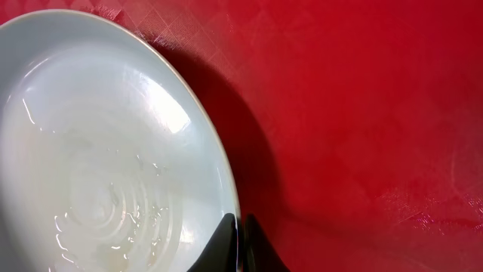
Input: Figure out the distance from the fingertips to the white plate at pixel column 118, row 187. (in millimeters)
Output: about 68 mm
